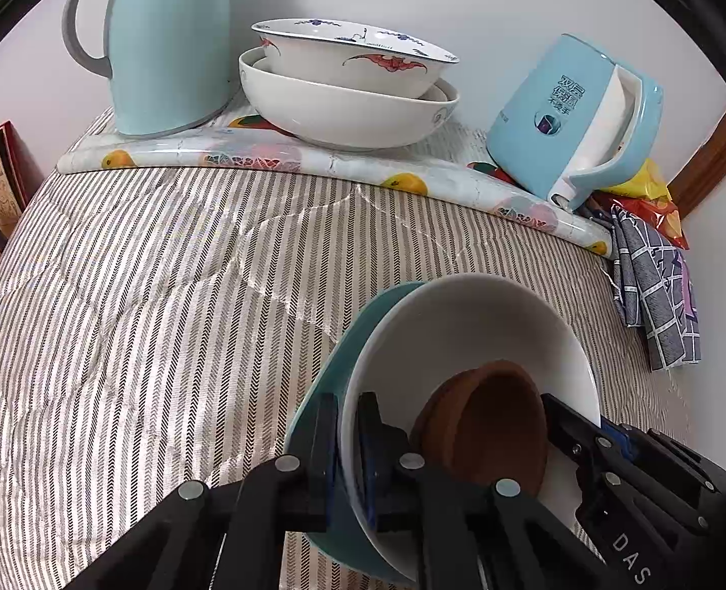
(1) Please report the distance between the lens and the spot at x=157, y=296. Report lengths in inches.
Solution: About 6.2in
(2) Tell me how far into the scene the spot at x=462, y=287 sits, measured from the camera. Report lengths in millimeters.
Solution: About 115mm
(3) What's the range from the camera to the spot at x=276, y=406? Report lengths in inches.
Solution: About 5.7in
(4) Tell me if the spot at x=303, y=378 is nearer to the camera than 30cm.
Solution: Yep
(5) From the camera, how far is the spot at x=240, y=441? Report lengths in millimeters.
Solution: About 132mm
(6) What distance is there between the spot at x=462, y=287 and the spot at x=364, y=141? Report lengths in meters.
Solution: About 0.151m
